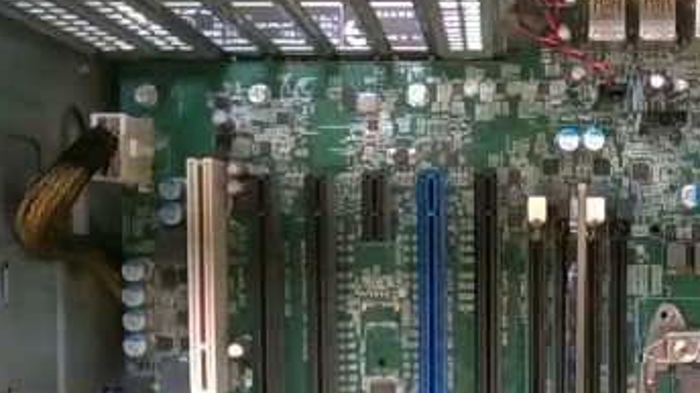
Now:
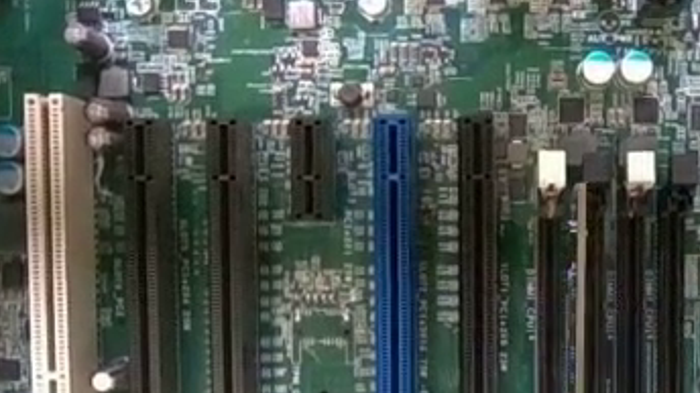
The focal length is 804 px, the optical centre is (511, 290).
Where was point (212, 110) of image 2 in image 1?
[306, 167]
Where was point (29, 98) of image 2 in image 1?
[190, 161]
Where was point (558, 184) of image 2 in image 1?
[541, 218]
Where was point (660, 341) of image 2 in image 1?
[611, 324]
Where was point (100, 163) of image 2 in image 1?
[230, 203]
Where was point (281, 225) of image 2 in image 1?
[353, 244]
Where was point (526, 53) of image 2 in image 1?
[519, 128]
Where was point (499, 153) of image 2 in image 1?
[502, 196]
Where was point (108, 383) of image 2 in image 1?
[239, 352]
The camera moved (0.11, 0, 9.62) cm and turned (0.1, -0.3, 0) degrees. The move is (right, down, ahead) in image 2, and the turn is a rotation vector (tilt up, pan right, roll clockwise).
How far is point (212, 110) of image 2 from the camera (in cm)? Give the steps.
Same point in image 1: (306, 167)
Lens distortion: small
Without the rotation = (306, 167) rotated by (-0.1, 0.3, 0) degrees = (311, 169)
Parallax in x = 311 − 212 = 99 px
Pixels from centre = 311 − 511 = -200 px
Depth = (focal length × move right − pixels from centre × move ahead) / parallax = (804 × 0.11 − (-200) × 9.62) / 99 = (88.44 − (-1924)) / 99 = 2012.44 / 99 = 20.3 cm
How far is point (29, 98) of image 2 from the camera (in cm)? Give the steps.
Same point in image 1: (190, 161)
Lens distortion: small
Without the rotation = (190, 161) rotated by (-0.1, 0.3, 0) degrees = (195, 163)
Parallax in x = 195 − 29 = 166 px
Pixels from centre = 195 − 511 = -316 px
Depth = (focal length × move right − pixels from centre × move ahead) / parallax = (804 × 0.11 − (-316) × 9.62) / 166 = (88.44 − (-3039.92)) / 166 = 3128.36 / 166 = 18.8 cm
